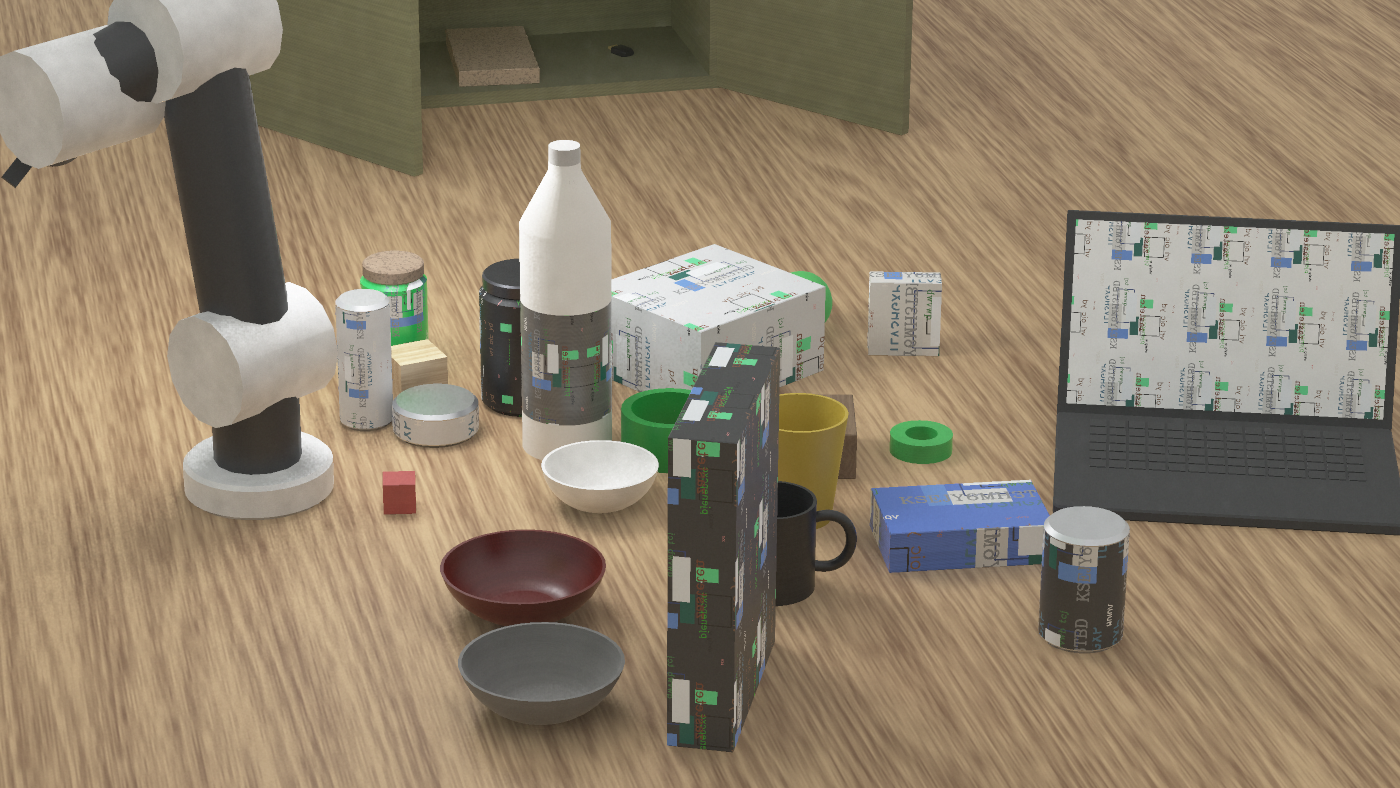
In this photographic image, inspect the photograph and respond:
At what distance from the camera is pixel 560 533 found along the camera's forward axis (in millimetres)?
3060

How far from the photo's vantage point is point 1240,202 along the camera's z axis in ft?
13.027

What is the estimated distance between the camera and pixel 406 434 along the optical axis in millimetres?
3330

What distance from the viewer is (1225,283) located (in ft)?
11.029

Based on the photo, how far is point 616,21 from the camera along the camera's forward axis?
4.498 metres

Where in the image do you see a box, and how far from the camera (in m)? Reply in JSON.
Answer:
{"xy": [904, 313], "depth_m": 3.527}

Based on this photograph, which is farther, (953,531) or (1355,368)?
(1355,368)

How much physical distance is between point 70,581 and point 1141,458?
1.025m

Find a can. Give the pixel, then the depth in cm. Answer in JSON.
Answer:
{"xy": [364, 359], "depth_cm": 332.9}

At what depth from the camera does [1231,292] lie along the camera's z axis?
3362 millimetres

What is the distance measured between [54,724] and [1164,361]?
1179 mm

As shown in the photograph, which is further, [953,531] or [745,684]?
[953,531]

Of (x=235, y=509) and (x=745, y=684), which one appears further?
(x=235, y=509)

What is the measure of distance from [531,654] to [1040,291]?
102.1 cm

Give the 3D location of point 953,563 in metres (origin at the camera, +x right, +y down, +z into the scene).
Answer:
(0.231, 0.154, 3.093)

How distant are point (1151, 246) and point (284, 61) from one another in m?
1.238

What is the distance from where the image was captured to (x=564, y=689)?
287.6cm

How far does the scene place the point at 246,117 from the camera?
3.100m

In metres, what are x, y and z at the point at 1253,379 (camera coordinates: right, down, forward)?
(0.548, -0.014, 3.367)
